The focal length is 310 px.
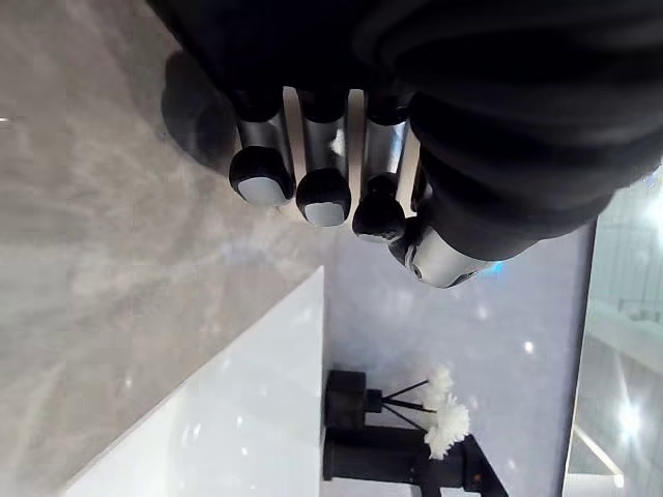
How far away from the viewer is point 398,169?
99 mm

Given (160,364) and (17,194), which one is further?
(160,364)

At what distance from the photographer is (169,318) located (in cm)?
7.0

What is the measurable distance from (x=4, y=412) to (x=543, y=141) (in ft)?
0.300

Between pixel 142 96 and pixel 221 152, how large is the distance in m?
0.035

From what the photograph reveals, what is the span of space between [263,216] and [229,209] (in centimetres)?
3.5

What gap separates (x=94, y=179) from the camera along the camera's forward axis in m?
0.056

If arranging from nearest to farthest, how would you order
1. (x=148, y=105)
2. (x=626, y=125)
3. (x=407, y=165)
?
(x=626, y=125) → (x=148, y=105) → (x=407, y=165)

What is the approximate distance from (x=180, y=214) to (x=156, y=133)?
22 millimetres

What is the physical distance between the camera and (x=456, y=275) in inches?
3.42

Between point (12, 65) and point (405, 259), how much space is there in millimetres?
95

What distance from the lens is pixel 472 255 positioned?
70 mm

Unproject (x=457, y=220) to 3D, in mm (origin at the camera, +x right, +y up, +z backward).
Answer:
(23, 8, -63)

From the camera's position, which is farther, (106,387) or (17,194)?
(106,387)

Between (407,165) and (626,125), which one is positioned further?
(407,165)

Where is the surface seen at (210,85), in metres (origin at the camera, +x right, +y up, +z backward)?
(-0.034, 0.045, -0.083)

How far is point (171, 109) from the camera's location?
7.2cm

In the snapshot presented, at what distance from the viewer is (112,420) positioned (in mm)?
76

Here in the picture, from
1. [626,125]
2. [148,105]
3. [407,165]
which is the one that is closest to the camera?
[626,125]

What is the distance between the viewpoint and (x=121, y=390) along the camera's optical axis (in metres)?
0.067

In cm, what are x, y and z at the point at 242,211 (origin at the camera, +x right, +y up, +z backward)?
(-3.8, 1.8, -12.2)

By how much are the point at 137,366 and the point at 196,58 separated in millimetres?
67

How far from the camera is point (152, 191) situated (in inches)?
2.81
